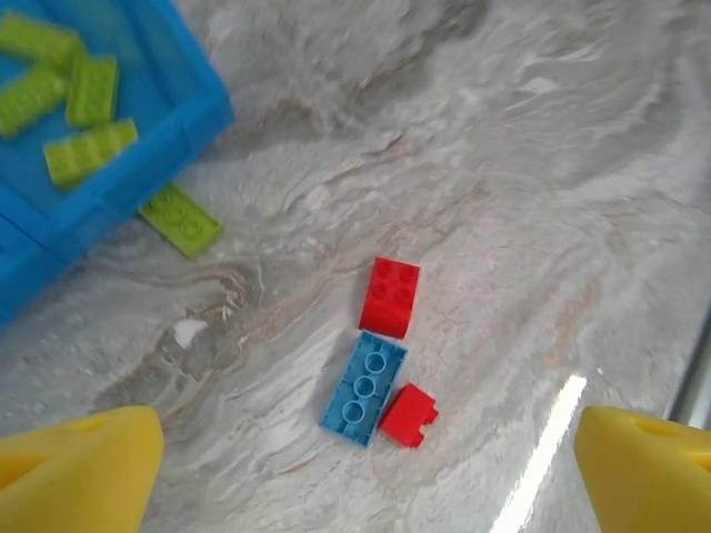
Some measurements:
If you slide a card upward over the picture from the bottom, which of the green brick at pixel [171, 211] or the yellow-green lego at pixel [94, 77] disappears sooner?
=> the green brick
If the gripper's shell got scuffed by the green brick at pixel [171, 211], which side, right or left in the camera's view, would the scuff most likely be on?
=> left
